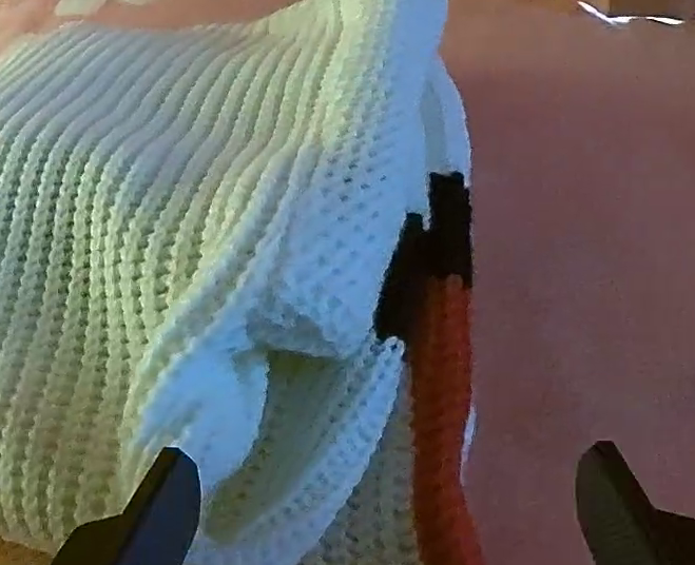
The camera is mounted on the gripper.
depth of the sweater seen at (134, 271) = 15.0 centimetres.
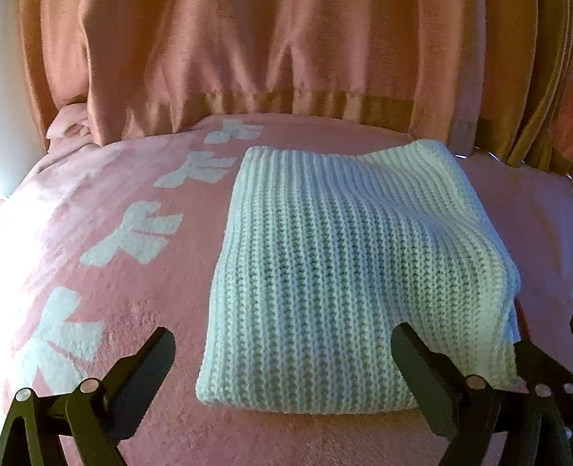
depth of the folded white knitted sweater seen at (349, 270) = 13.9 centimetres.
